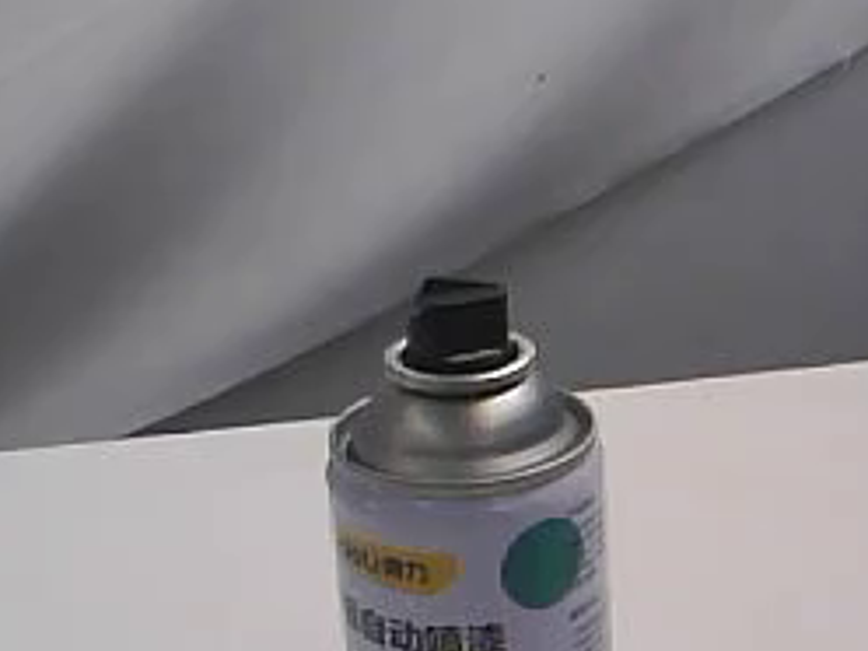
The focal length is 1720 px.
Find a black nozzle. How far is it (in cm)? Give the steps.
Position in the image: (460, 323)
Endpoints: (411, 325), (509, 325)
Size in the image = 509 - 411 = 98 px
Real size: about 2.0 cm
Distance = focal length * real size / size in the image = 1720 * 2.0 / 98 = 35.1 cm
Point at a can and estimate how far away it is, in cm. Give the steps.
Position in the image: (467, 470)
Endpoints: (348, 638), (607, 625)
Size in the image = sqrt((607 - 348)^2 + (638 - 625)^2) = 259 px
Real size: about 5.5 cm
Distance = focal length * real size / size in the image = 1720 * 5.5 / 259 = 36.5 cm
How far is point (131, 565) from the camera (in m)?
0.595
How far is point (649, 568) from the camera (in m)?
0.583
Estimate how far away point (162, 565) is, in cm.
59.4
